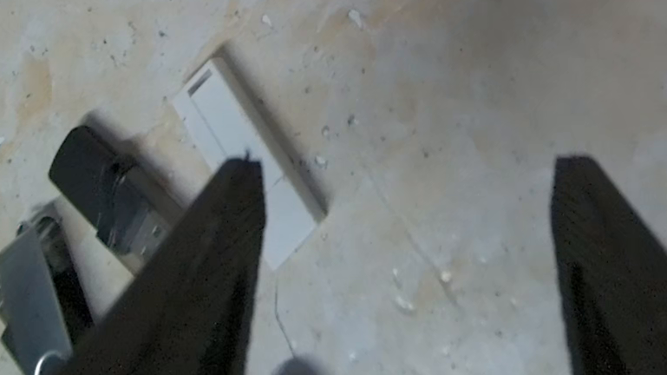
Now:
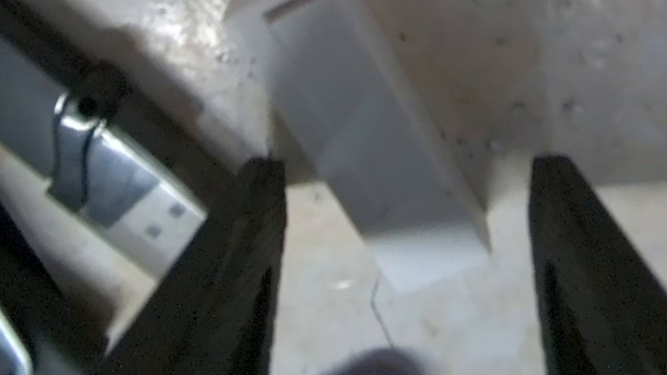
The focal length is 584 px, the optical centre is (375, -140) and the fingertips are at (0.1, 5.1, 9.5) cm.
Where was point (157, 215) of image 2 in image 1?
[147, 236]
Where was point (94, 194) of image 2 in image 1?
[116, 229]
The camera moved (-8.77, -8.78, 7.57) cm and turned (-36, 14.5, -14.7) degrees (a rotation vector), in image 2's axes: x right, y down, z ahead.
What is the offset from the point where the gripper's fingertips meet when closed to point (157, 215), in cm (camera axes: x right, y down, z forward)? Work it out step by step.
Same point in image 1: (147, 236)
Lens distortion: small
Without the rotation = (147, 236) rotated by (36, -14.5, 14.7) degrees = (-42, -236)
Shift in y = -236 - 215 = -451 px
Pixels from centre = -236 - (-140) = -96 px
Depth = (focal length * move down - pixels from centre * move ahead) / shift = (584 * (-8.78) - (-96) * 7.57) / (-451) = (-5127.52 - (-726.72)) / (-451) = -4400.8 / (-451) = 9.8 cm
Right of the camera ≈ -3.7 cm
Down from the camera ≈ 5.5 cm
Offset = (right, down, depth) - fingertips = (-3.7, 5.5, 9.8) - (0.1, 5.1, 9.5) = (-3.8, 0.4, 0.3) cm
Between the fingers? maybe
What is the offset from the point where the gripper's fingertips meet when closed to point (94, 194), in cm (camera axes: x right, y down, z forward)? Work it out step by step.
Same point in image 1: (116, 229)
Lens distortion: small
Without the rotation = (116, 229) rotated by (36, -14.5, 14.7) degrees = (-79, -249)
Shift in y = -249 - 194 = -443 px
Pixels from centre = -249 - (-140) = -109 px
Depth = (focal length * move down - pixels from centre * move ahead) / shift = (584 * (-8.78) - (-109) * 7.57) / (-443) = (-5127.52 - (-825.13)) / (-443) = -4302.39 / (-443) = 9.7 cm
Right of the camera ≈ -4.7 cm
Down from the camera ≈ 5.2 cm
Offset = (right, down, depth) - fingertips = (-4.7, 5.2, 9.7) - (0.1, 5.1, 9.5) = (-4.8, 0.1, 0.2) cm
Between the fingers? maybe
